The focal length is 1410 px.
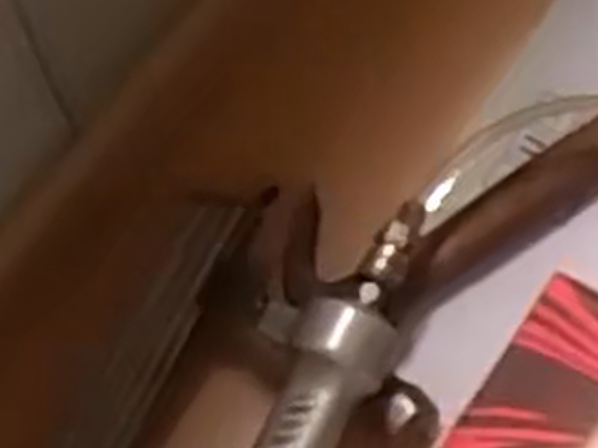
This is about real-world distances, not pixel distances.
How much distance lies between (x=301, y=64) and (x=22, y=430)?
26.1cm

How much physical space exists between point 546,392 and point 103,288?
24.9cm

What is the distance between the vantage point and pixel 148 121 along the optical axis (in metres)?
0.82

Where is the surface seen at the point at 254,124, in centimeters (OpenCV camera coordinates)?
(-2.5, -5.8, 84.2)

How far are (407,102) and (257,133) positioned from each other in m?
0.10

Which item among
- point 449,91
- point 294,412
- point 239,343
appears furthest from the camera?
point 449,91

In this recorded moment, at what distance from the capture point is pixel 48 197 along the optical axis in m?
0.79

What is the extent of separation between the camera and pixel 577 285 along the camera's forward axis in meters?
0.78

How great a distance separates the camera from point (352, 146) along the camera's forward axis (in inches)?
33.98

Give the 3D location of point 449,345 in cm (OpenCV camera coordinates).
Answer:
(8.4, 6.8, 78.1)

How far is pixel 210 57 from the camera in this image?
81.7 cm

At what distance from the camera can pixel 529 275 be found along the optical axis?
0.79 metres

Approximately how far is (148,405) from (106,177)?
0.13 m

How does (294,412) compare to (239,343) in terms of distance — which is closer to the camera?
(294,412)

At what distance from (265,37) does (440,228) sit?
0.15 meters

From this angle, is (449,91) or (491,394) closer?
(491,394)

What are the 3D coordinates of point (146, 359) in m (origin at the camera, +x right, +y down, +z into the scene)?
(-0.079, 0.072, 0.761)

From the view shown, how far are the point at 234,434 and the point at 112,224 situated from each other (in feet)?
0.45

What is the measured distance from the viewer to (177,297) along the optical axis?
76.9 centimetres

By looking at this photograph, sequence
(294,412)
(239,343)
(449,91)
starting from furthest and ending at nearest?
(449,91), (239,343), (294,412)

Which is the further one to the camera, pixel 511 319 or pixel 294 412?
pixel 511 319

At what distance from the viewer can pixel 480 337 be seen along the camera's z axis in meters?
0.79

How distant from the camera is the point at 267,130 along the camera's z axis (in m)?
0.84
